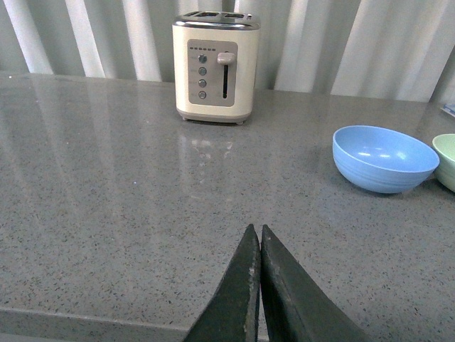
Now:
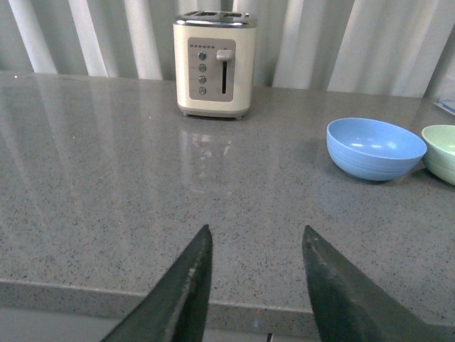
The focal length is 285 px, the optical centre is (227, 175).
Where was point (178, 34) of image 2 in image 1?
[177, 36]
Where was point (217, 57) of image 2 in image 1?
[218, 60]
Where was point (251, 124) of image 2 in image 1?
[252, 129]
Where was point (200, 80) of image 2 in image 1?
[200, 84]
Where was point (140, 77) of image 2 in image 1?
[138, 78]
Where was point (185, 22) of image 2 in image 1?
[184, 23]
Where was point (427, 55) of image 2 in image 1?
[434, 58]
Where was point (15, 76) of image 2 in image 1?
[10, 76]
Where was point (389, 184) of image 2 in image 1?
[399, 196]
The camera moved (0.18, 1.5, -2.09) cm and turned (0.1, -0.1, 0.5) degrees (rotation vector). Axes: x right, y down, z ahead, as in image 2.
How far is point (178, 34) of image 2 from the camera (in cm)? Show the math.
Same point in image 1: (177, 36)
Lens distortion: small
Without the rotation = (177, 36) rotated by (-0.1, 0.1, -0.5) degrees = (176, 37)
Shift in y = 37 - 34 = 3 px, too small to triangulate
Depth: about 48.7 cm
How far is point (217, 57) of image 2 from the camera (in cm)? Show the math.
Same point in image 1: (218, 60)
Lens distortion: small
Without the rotation = (218, 60) rotated by (-0.1, 0.1, -0.5) degrees = (218, 61)
Shift in y = 61 - 57 = 4 px, too small to triangulate
Depth: about 47.7 cm
